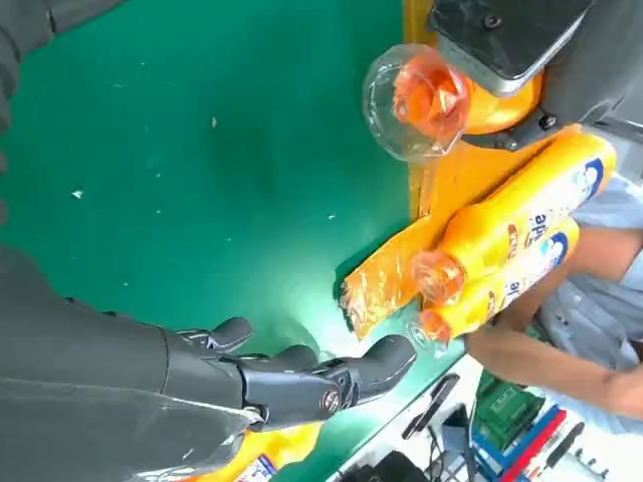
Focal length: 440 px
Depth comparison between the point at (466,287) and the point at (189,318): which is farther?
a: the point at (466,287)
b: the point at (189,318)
a: the point at (466,287)

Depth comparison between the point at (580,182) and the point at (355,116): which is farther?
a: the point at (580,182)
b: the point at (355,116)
a: the point at (580,182)

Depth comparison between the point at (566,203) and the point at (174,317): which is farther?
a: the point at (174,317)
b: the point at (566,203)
b: the point at (566,203)

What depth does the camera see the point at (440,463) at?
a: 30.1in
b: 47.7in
b: 47.7in

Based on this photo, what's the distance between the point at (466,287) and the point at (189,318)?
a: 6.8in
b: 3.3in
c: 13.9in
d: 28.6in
c: 13.9in

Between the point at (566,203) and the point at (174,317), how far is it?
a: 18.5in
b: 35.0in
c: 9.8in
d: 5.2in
a: 18.5in

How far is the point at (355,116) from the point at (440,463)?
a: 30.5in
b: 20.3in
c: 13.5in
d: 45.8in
d: 45.8in

